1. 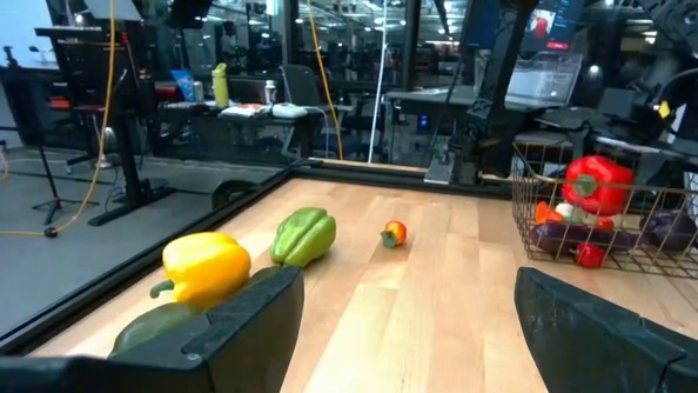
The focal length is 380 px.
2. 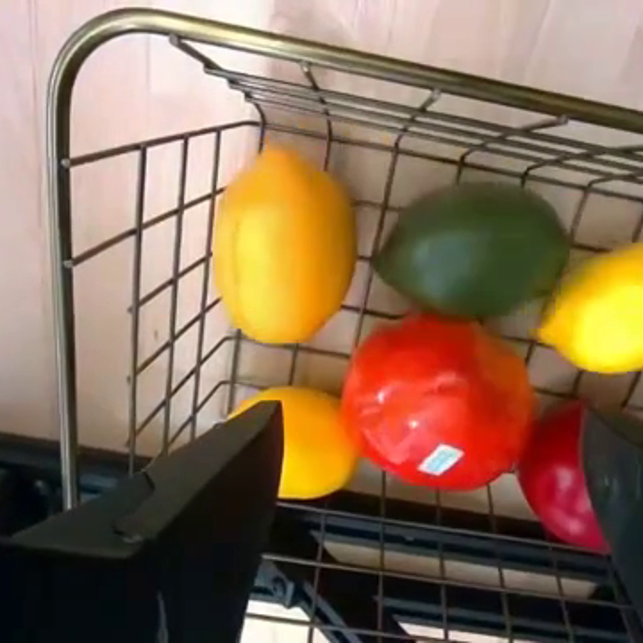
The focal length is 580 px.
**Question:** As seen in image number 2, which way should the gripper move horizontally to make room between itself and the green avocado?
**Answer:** Left.

